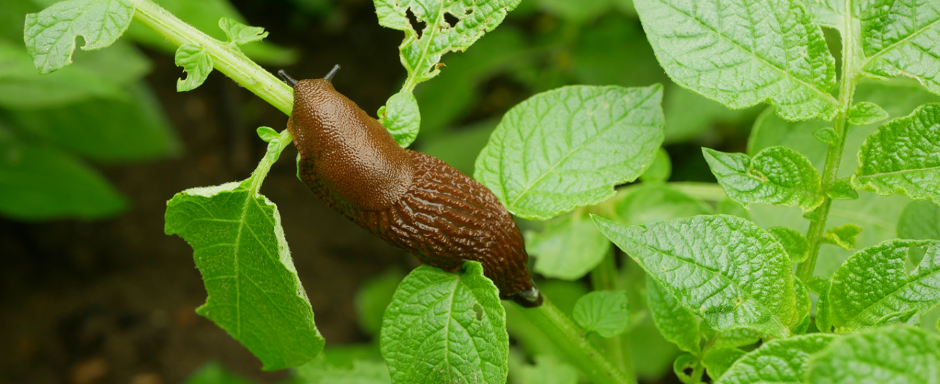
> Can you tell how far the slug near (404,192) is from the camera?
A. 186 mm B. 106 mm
A.
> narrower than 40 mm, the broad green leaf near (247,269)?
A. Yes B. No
A.
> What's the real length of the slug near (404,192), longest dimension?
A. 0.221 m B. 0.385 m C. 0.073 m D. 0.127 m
C.
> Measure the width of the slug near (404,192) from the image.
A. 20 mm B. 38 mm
A.
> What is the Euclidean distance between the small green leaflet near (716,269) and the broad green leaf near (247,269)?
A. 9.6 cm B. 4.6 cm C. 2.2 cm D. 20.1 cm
A.
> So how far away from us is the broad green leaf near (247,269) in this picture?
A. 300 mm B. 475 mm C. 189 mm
C.
